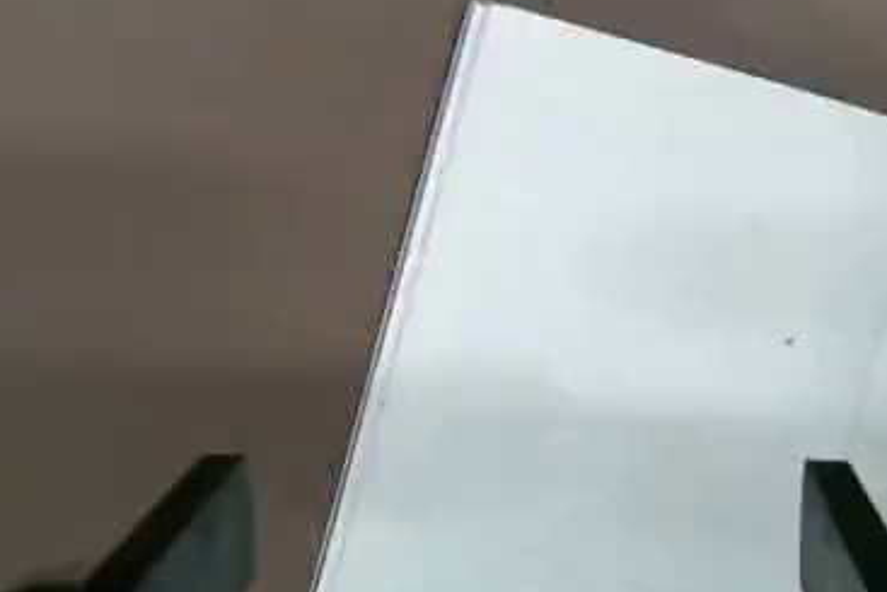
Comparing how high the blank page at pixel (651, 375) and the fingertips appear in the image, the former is higher.
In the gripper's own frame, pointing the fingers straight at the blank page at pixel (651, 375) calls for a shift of 2.7 cm to the right and 2.5 cm down.
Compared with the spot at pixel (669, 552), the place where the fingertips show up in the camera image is higher.
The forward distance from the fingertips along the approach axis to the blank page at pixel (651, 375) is 11.7 cm.
